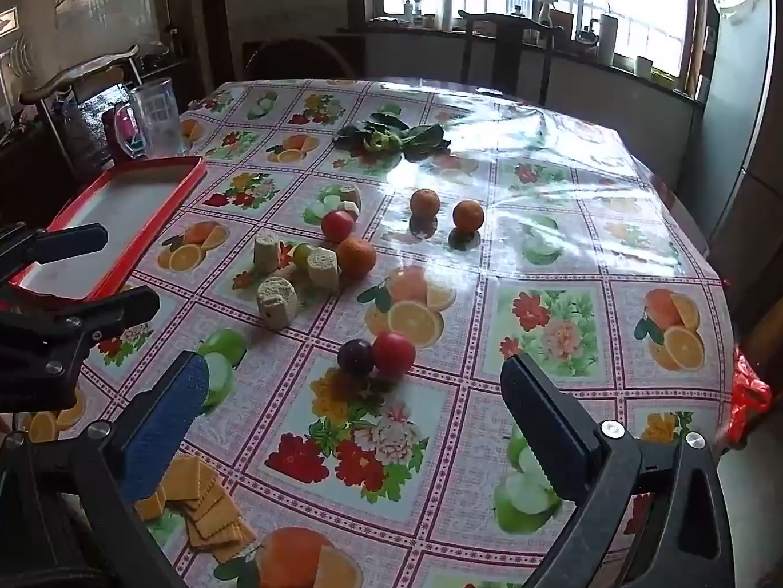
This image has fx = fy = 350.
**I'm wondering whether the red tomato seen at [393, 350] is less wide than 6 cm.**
yes

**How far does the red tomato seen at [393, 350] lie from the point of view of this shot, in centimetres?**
~23.7 cm

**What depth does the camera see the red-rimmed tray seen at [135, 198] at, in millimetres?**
~464 mm

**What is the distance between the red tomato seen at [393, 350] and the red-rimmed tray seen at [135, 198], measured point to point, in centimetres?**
~45.4 cm

